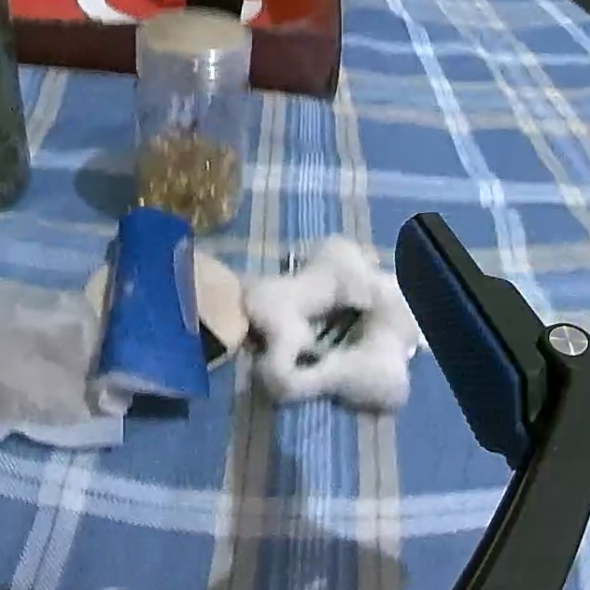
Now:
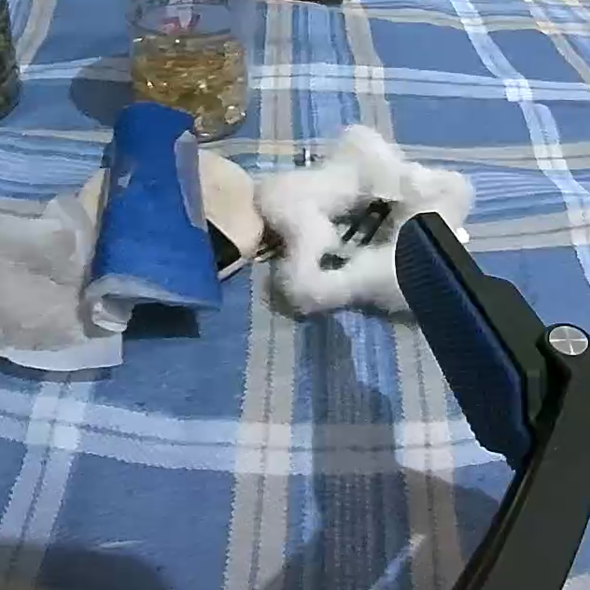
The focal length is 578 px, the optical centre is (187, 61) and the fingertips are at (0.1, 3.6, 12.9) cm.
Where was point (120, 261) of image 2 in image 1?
[123, 357]
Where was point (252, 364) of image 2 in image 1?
[233, 446]
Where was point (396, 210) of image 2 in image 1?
[366, 315]
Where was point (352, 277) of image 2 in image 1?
[323, 373]
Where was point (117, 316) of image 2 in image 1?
[119, 403]
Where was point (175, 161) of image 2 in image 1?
[174, 270]
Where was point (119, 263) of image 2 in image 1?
[122, 359]
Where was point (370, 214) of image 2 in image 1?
[343, 317]
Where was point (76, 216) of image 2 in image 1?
[83, 310]
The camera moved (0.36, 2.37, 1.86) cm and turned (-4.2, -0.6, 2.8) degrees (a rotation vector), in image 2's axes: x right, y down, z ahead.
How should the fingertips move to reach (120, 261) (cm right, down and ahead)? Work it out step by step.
Match in image 1: (123, 357)
Lens distortion: too large to triangulate
Depth ≈ 12.3 cm
Right of the camera ≈ -1.5 cm
Down from the camera ≈ 4.5 cm
Offset = (right, down, depth) - fingertips = (-1.5, 4.5, 12.3) - (0.1, 3.6, 12.9) = (-1.6, 0.9, -0.6) cm
Would closing now pinch that exact spot? yes
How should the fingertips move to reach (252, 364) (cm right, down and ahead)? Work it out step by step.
Match in image 1: (233, 446)
Lens distortion: too large to triangulate
Depth ≈ 12.4 cm
Right of the camera ≈ 1.6 cm
Down from the camera ≈ 7.3 cm
Offset = (right, down, depth) - fingertips = (1.6, 7.3, 12.4) - (0.1, 3.6, 12.9) = (1.5, 3.7, -0.5) cm
Would closing now pinch that exact spot? no
